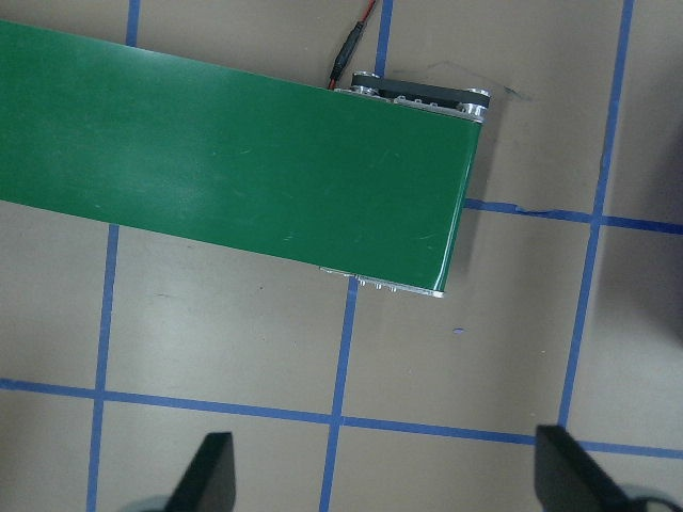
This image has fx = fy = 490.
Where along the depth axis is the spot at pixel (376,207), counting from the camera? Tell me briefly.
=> The spot at pixel (376,207) sits 16.8in from the camera.
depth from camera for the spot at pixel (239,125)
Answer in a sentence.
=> In camera coordinates, the spot at pixel (239,125) has a depth of 16.5in.
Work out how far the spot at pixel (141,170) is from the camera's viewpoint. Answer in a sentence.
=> The distance from the camera to the spot at pixel (141,170) is 16.5in.
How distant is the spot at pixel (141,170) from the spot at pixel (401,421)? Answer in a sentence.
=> The vector from the spot at pixel (401,421) to the spot at pixel (141,170) has a length of 14.0in.
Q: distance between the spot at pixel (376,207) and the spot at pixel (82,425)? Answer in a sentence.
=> The 3D distance between the spot at pixel (376,207) and the spot at pixel (82,425) comes to 15.0in.
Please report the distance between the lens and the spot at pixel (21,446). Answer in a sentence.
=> In camera coordinates, the spot at pixel (21,446) has a depth of 20.1in.
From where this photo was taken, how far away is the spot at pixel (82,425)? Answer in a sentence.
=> The spot at pixel (82,425) appears at a camera distance of 20.1in.
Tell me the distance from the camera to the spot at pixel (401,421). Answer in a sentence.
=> In camera coordinates, the spot at pixel (401,421) has a depth of 20.4in.
